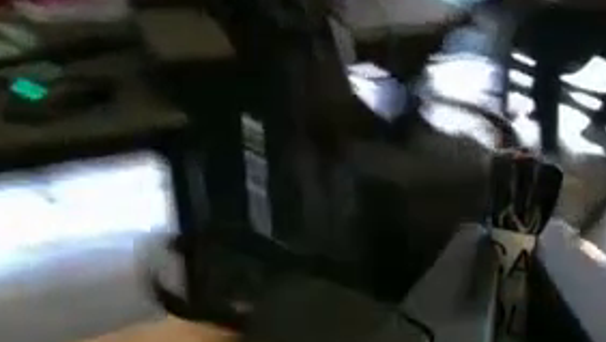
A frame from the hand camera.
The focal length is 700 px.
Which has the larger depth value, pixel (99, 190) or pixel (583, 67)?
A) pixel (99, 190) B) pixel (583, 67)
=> A)
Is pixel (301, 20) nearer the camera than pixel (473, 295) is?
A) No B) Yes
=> A)
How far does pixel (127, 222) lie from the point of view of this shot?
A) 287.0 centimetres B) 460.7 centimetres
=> A)
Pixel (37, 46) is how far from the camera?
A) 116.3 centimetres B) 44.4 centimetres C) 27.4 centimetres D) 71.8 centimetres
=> A)
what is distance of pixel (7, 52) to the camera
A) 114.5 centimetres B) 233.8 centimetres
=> A)
